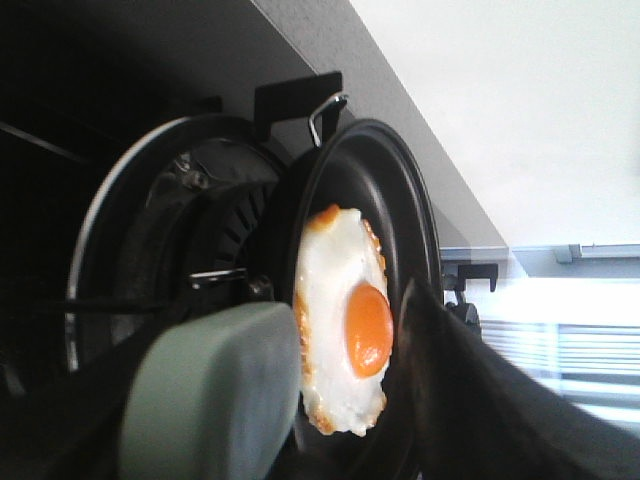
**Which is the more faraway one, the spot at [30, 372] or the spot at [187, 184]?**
spot at [187, 184]

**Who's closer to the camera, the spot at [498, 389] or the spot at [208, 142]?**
spot at [498, 389]

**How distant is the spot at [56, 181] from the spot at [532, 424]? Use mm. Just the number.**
169

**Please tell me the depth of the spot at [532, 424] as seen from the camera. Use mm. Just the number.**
69

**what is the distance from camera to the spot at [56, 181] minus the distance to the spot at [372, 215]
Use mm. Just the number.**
-84

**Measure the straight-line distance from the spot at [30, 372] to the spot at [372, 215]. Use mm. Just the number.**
165

